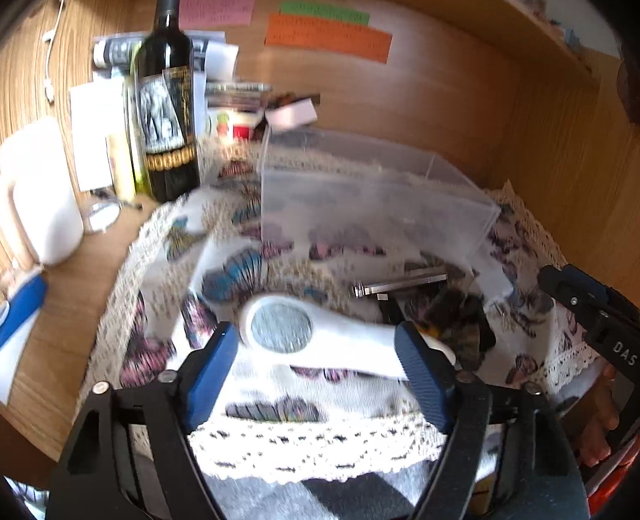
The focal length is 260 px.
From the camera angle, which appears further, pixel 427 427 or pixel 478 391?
pixel 427 427

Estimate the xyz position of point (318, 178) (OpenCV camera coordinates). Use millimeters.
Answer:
(-1, -62, 187)

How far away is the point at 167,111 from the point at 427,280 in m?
0.310

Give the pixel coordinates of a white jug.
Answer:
(43, 190)

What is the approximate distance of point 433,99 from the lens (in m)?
0.374

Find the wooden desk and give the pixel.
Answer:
(59, 356)

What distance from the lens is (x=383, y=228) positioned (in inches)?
9.25

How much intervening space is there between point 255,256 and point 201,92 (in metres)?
0.218

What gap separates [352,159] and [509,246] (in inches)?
11.13

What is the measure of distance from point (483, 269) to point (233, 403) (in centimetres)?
29.3

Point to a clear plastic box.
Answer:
(358,198)

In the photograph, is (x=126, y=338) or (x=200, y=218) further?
(x=200, y=218)

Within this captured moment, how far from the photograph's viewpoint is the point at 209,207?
25.6cm

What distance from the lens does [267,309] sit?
137 mm

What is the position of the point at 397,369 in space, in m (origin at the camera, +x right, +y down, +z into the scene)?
(0.049, 0.069, 0.144)

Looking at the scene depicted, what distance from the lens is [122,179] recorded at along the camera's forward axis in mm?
249

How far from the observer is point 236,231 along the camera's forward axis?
0.775 ft

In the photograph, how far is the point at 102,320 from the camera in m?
0.139

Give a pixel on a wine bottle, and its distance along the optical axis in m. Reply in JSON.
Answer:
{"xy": [167, 115], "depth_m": 0.200}

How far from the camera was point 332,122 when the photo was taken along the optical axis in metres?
0.404
